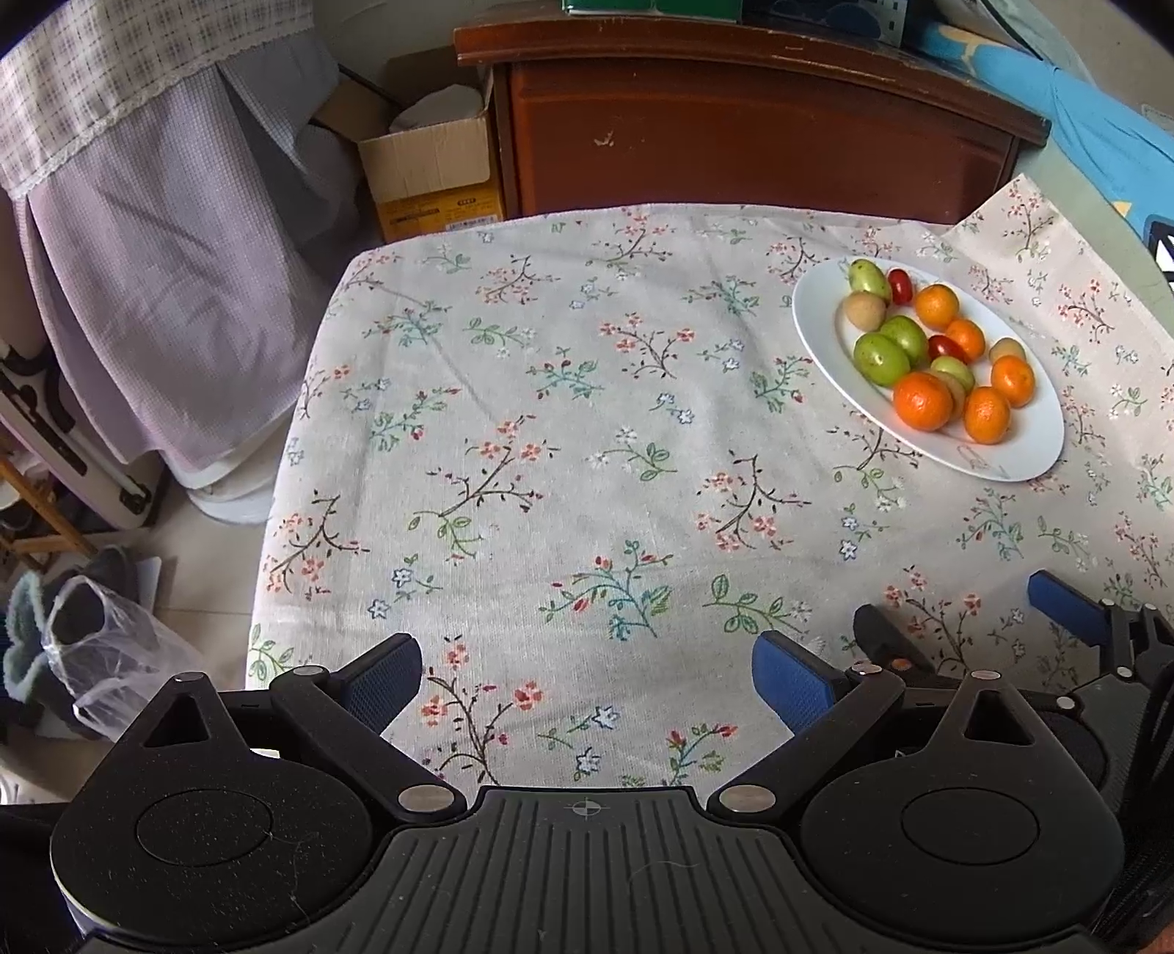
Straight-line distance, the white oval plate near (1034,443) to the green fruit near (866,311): 134 millimetres.
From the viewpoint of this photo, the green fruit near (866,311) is 289 millimetres away.
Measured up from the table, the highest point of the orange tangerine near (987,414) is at 35 millimetres.
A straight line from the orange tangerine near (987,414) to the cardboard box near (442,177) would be 484 millimetres long.
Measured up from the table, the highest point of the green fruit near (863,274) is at 33 millimetres.
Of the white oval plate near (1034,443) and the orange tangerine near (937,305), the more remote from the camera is the orange tangerine.
